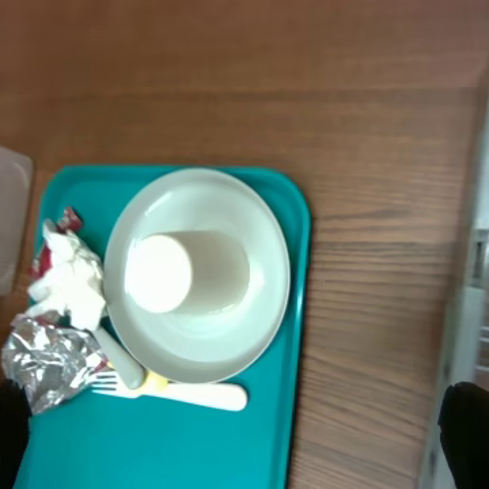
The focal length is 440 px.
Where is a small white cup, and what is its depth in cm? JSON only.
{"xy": [188, 265], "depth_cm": 30.8}
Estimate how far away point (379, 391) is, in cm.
33.1
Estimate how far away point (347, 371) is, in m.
0.343
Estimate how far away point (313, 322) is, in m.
0.357
